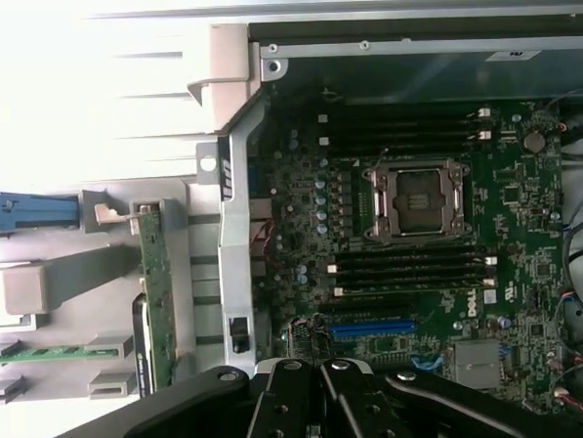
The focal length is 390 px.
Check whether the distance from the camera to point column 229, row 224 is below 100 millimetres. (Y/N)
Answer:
N
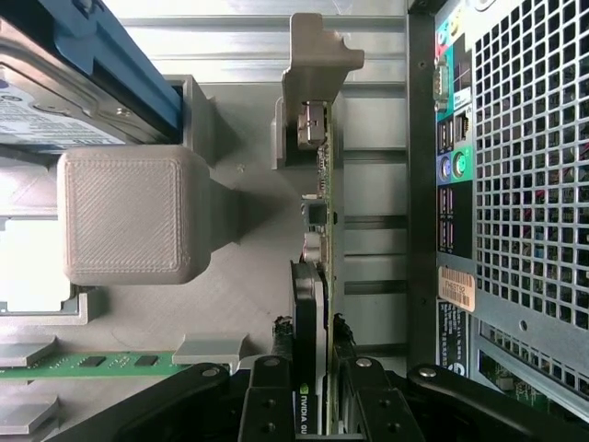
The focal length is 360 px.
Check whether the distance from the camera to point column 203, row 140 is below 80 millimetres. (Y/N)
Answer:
N
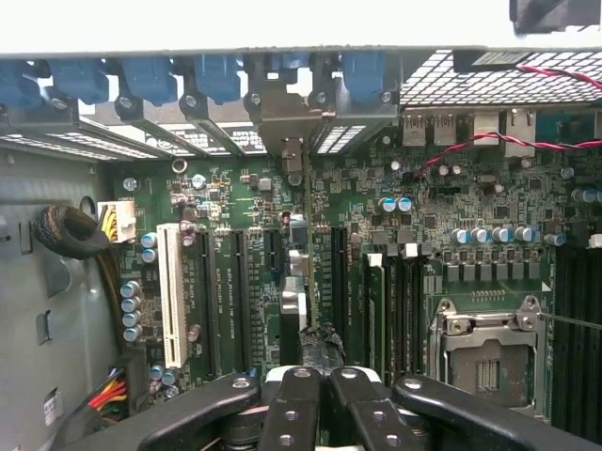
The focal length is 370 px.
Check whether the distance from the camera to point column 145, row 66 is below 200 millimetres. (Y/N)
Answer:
Y
